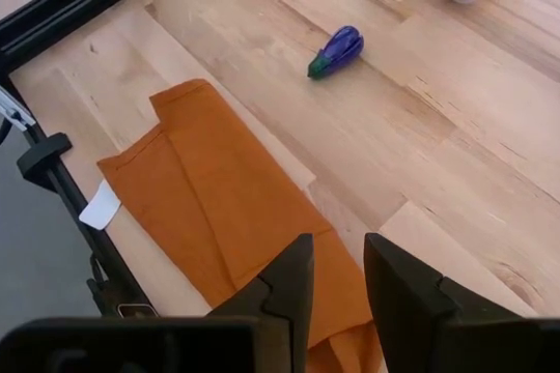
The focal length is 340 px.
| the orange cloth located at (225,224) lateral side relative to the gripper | left |
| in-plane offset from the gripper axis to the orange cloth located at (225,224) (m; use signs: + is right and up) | -0.096, -0.091 |
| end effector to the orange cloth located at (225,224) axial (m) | 0.197 |
